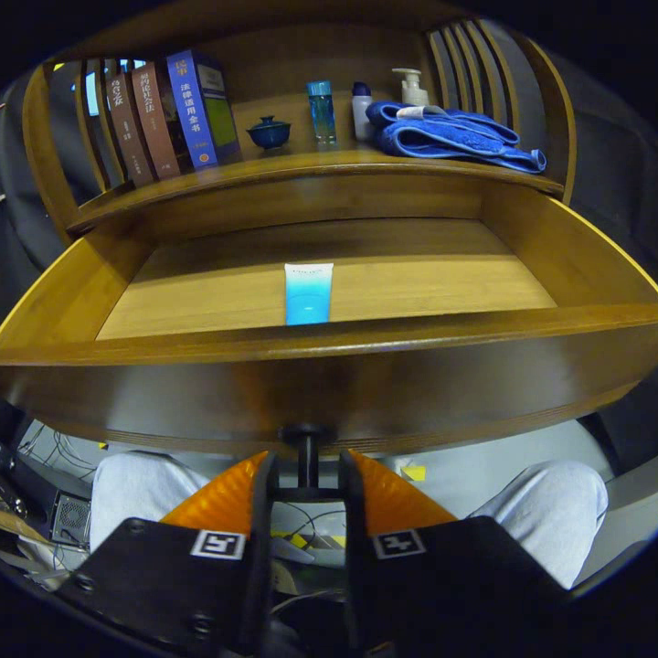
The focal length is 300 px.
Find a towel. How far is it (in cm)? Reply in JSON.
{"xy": [451, 135], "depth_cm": 20.1}
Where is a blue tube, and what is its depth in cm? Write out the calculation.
Position in the image: (308, 294)
Edge pixels: (285, 294), (330, 294)
Span in the image = 330 − 285 = 45 px
Actual span ≈ 4.0 cm
Distance = focal length × actual span / span in the image = 300 × 4.0 / 45 = 26.7 cm
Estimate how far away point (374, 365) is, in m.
0.101
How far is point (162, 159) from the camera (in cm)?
32.9
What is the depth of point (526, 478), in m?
0.294
